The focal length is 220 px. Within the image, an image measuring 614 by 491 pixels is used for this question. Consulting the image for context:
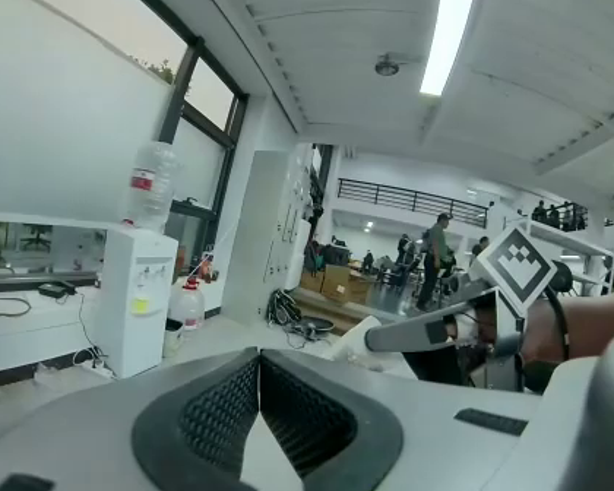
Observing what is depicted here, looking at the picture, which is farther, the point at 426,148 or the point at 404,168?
the point at 404,168

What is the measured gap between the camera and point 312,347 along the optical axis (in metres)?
2.216

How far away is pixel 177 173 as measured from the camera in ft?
3.397

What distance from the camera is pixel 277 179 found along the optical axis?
2.245 metres

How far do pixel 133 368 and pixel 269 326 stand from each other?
1.575 metres

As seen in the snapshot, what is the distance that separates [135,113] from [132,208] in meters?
0.899

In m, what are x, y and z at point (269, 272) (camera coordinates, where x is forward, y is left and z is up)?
(2.329, 0.393, -0.292)

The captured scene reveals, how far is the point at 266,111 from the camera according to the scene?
2.413 m

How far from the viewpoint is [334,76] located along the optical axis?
7.575 ft

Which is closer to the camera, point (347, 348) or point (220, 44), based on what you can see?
point (347, 348)

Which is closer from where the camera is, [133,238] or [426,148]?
[133,238]

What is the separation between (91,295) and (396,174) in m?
7.841

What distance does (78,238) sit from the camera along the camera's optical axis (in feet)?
3.494

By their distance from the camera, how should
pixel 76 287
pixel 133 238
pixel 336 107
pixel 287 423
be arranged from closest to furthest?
pixel 287 423, pixel 133 238, pixel 76 287, pixel 336 107

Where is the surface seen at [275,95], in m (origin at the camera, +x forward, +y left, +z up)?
(2.507, 0.329, 1.928)

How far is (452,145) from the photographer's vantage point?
310.2cm

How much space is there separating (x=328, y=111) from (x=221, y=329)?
3.289 meters

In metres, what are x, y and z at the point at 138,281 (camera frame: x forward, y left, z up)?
(0.909, 0.852, -0.188)

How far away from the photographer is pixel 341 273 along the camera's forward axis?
3.300m

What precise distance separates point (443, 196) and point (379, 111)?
5081mm

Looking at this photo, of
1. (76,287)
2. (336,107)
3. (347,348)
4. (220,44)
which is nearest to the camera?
(347,348)

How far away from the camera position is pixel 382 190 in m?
7.037

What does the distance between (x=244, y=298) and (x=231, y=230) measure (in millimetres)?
762
